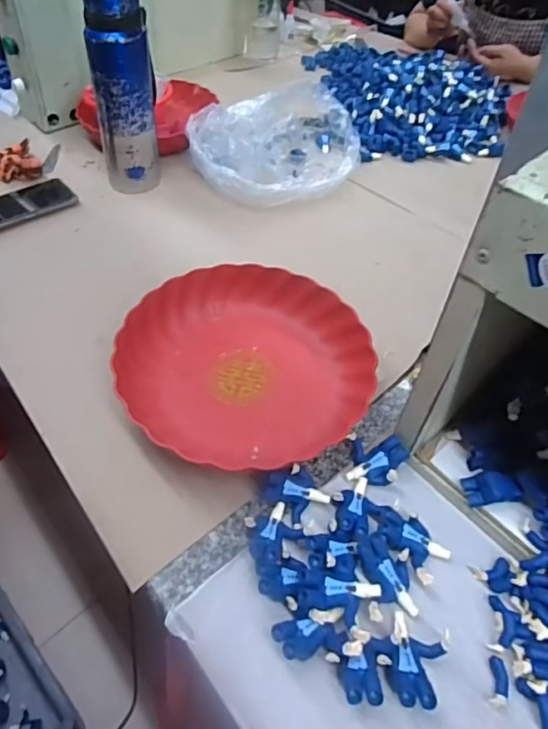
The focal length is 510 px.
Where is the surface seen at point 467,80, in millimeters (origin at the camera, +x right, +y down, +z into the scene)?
(356, -525, 903)

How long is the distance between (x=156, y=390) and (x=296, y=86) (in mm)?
643

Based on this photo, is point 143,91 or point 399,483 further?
point 143,91

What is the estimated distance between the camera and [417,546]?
0.428 metres

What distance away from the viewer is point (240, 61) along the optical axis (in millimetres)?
1088

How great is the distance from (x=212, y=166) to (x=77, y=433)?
432 millimetres

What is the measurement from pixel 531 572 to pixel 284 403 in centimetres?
23.1

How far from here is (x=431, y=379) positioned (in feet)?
1.321

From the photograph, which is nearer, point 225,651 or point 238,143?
point 225,651

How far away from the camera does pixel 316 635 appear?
381 millimetres

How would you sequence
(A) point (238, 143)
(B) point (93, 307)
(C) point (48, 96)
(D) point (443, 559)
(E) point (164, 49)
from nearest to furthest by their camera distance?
(D) point (443, 559)
(B) point (93, 307)
(A) point (238, 143)
(C) point (48, 96)
(E) point (164, 49)

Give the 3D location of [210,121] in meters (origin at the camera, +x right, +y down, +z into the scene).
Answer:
(-0.094, -0.363, 0.707)

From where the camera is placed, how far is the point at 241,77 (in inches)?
41.95

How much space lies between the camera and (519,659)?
1.283ft

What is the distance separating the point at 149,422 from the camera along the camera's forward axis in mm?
468

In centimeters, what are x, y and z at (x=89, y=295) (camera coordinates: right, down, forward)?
(-22.8, -8.6, 60.4)

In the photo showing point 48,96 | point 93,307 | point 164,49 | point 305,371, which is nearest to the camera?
point 305,371

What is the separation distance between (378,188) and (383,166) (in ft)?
0.230

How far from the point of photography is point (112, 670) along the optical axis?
39.20 inches

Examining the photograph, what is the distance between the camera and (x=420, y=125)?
0.842 m

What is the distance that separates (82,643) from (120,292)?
75.9cm

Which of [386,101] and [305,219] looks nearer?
[305,219]

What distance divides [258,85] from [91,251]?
65.2 centimetres
